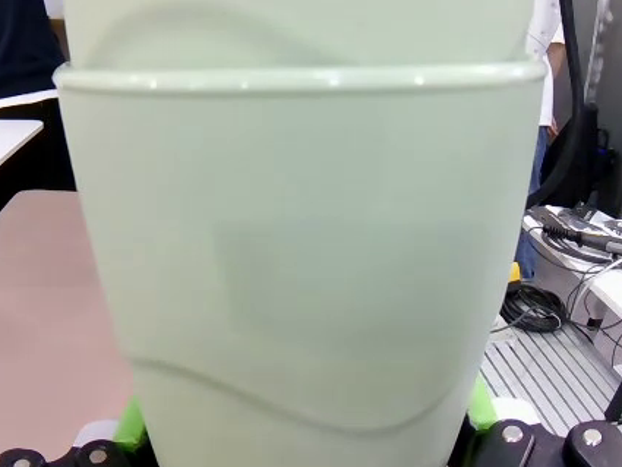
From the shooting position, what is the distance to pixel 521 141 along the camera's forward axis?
71mm

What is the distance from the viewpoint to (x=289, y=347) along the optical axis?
7.4 cm

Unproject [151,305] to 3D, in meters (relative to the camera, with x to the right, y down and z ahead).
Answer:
(-0.023, 0.011, 0.076)

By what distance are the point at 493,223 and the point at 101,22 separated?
6.1cm

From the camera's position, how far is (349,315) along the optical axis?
0.072m

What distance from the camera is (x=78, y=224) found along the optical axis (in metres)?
0.831

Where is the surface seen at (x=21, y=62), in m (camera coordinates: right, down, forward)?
(-0.869, -0.516, 1.380)

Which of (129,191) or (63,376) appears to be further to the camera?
(63,376)

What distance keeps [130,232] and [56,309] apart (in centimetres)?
62.6

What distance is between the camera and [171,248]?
0.228 ft

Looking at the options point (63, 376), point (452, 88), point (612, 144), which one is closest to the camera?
point (452, 88)

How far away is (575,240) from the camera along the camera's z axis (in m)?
1.105

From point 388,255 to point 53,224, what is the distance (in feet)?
2.851

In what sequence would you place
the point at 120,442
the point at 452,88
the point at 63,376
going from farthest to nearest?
1. the point at 63,376
2. the point at 120,442
3. the point at 452,88

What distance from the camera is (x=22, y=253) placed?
28.30 inches

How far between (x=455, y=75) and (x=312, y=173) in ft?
0.070

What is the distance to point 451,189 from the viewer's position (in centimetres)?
6.7

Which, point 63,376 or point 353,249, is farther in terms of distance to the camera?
point 63,376

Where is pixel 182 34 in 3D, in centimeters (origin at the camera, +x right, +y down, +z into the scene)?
(-1.5, -2.4, 5.9)

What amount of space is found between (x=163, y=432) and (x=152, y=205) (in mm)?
48

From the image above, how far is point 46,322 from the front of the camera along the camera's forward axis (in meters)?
0.589
